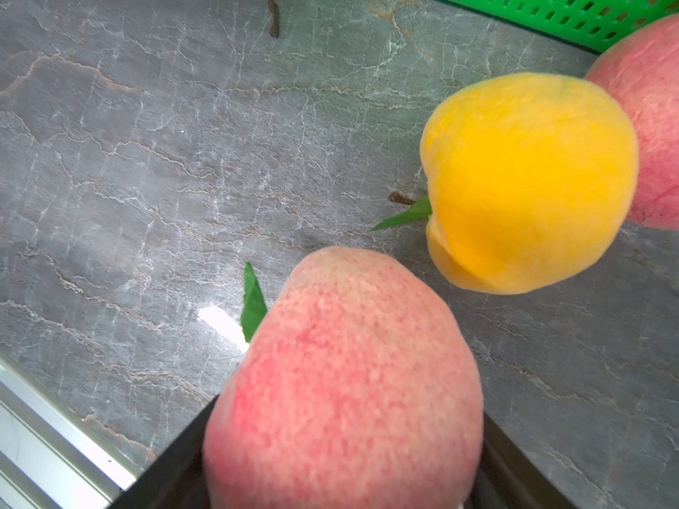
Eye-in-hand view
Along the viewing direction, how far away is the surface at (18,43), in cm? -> Roughly 20.3 centimetres.
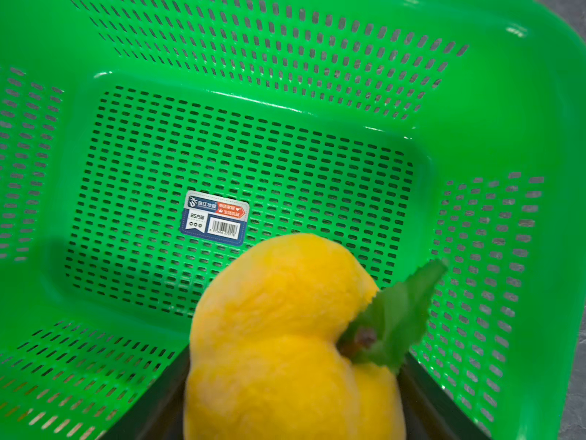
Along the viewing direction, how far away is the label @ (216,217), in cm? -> Roughly 21.0 centimetres.
